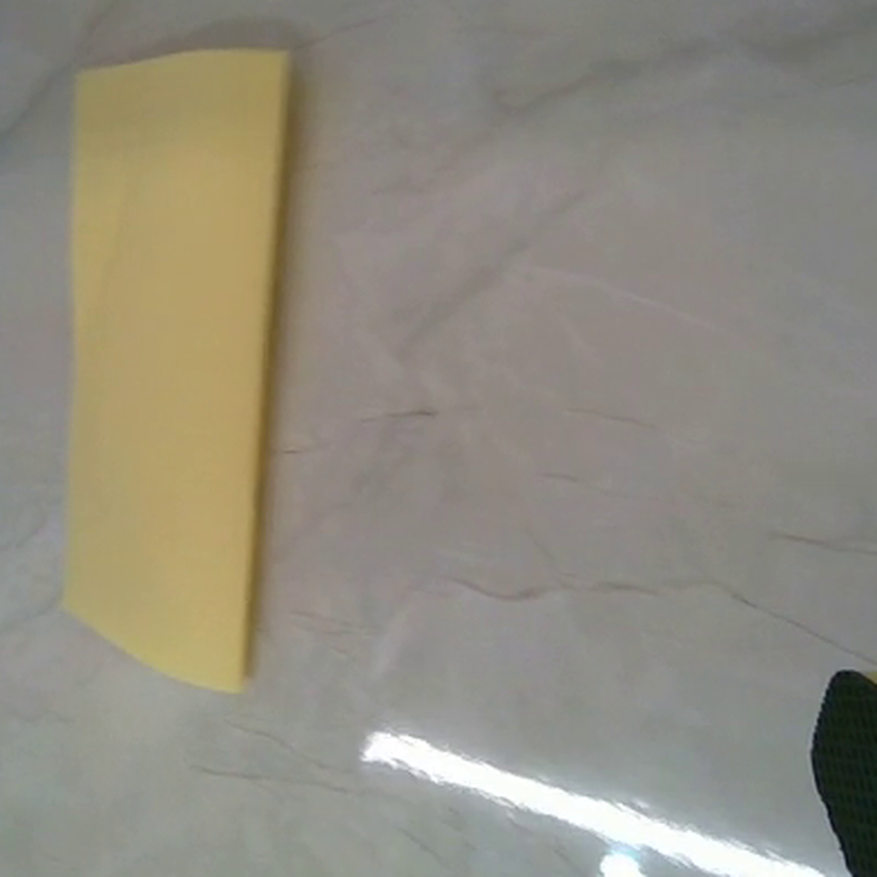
[request] Please tell me the depth of the yellow sheet located at (179,135) as seen from the camera.
(A) 28.7 cm
(B) 14.6 cm
[reply] (A) 28.7 cm
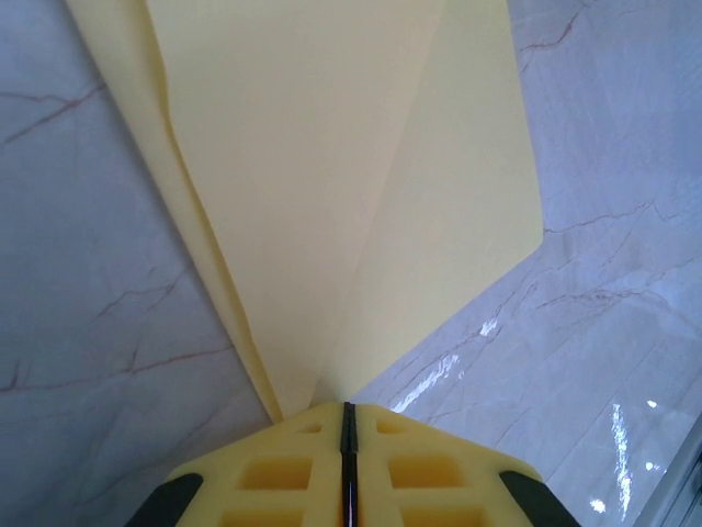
[request] Please tell me the depth of the yellow sheet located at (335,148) as seen from the camera.
(A) 3.8 cm
(B) 8.3 cm
[reply] (B) 8.3 cm
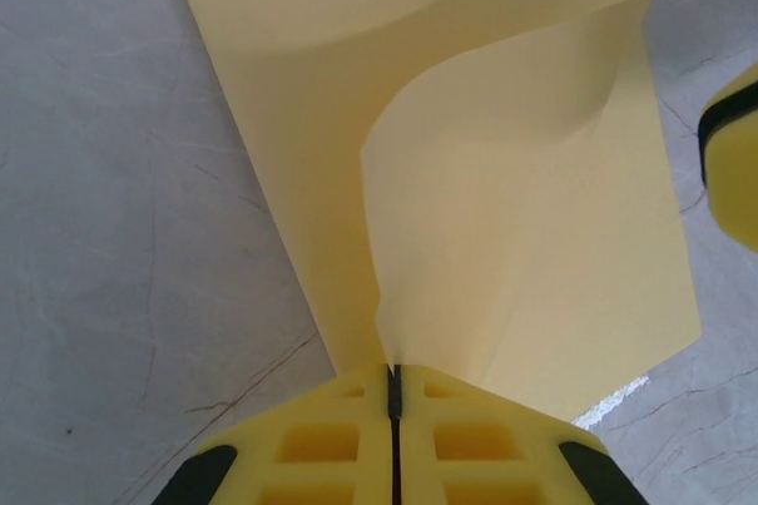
[request] Please tell me the depth of the yellow sheet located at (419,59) as seen from the camera.
(A) 4.1 cm
(B) 6.3 cm
(C) 9.7 cm
(D) 2.7 cm
[reply] (C) 9.7 cm
